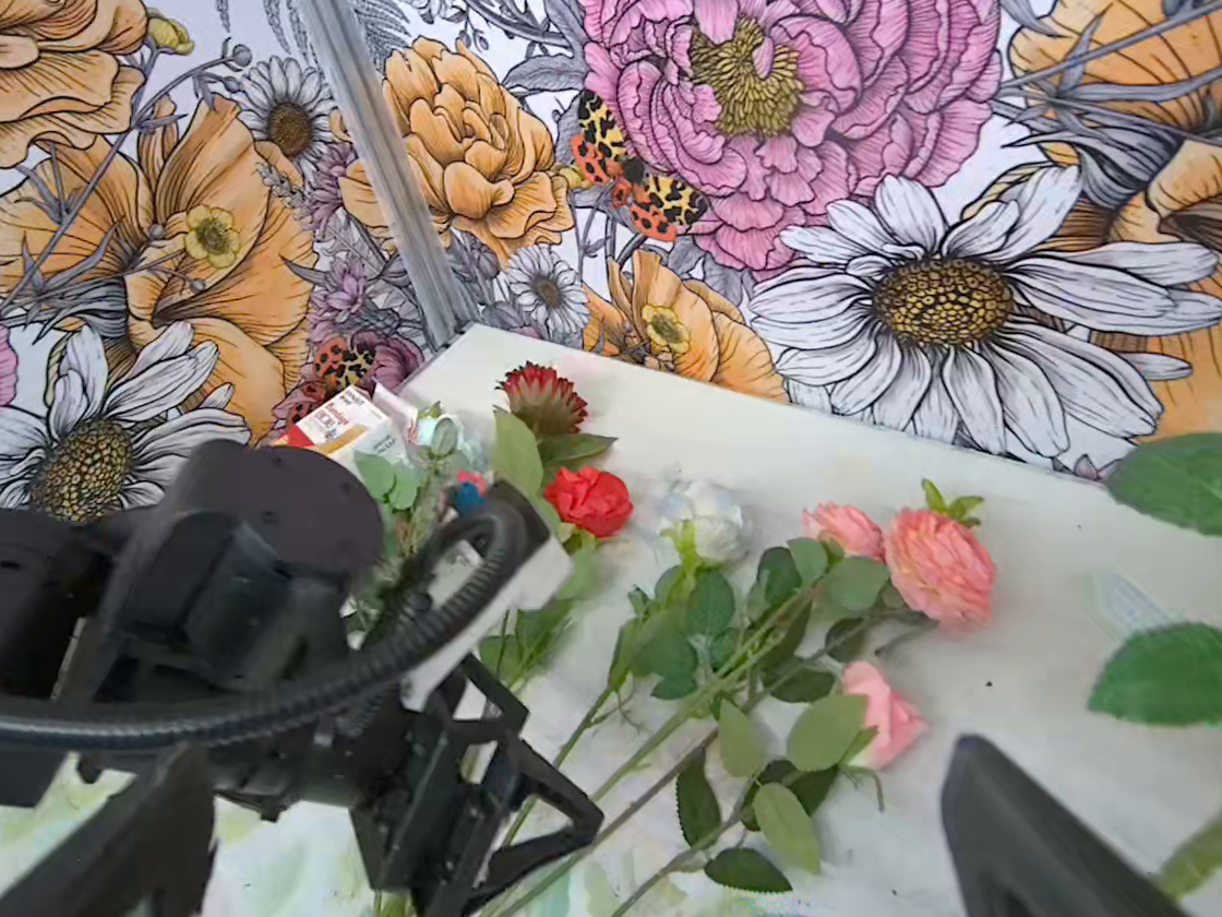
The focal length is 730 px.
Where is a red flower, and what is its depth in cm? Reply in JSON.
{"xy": [588, 496], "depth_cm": 62.9}
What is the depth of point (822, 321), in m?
0.67
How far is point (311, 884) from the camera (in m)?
0.48
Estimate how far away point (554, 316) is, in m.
0.90
